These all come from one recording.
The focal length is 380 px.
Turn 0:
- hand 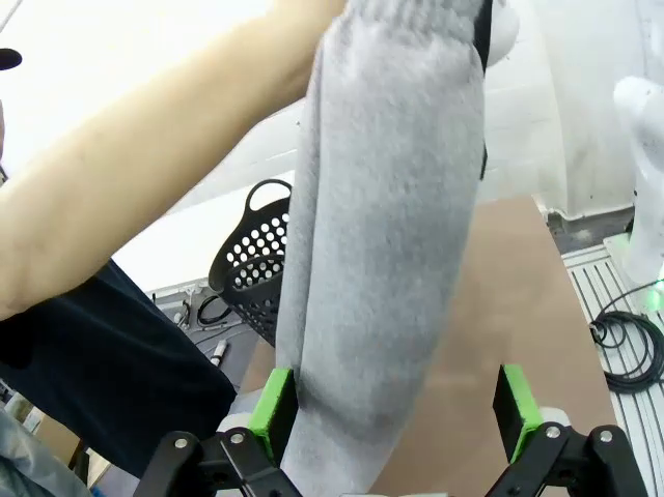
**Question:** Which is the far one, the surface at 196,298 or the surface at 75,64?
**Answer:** the surface at 196,298

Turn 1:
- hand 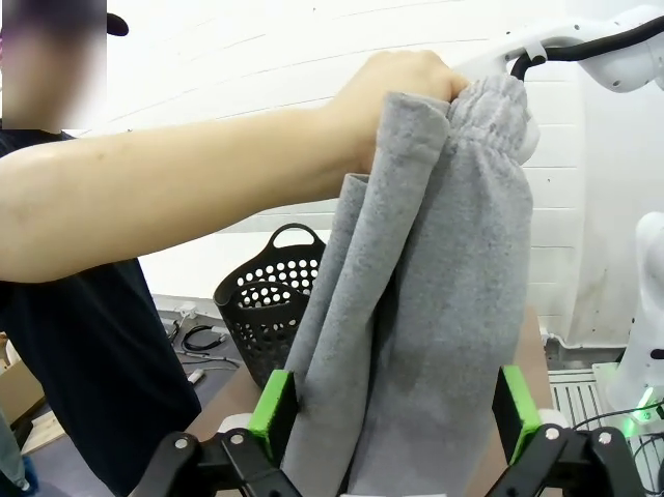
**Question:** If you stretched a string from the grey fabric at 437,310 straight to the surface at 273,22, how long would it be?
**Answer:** 1.94 m

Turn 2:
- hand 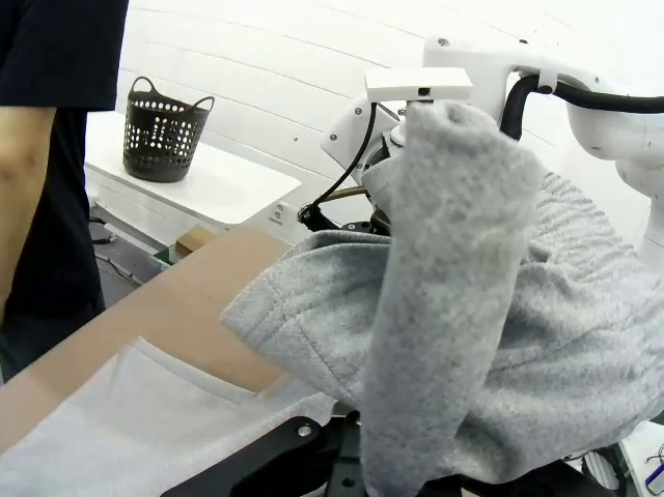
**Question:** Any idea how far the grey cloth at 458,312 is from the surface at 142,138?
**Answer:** 0.93 m

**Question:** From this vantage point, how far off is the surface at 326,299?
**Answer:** 0.10 m

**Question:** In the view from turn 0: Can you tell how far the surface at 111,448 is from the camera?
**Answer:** 0.47 m

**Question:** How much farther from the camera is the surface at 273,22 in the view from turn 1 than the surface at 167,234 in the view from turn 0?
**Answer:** 0.22 m

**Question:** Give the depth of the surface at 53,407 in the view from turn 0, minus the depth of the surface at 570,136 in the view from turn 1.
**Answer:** -0.98 m

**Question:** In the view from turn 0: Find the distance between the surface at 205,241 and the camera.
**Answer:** 1.20 m

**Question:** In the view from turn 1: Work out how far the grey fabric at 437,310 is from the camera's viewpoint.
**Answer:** 0.13 m

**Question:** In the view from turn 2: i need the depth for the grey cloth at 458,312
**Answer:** 0.07 m

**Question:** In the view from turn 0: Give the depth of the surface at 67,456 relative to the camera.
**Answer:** 1.74 m

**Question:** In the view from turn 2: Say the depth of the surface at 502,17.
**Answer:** 1.36 m

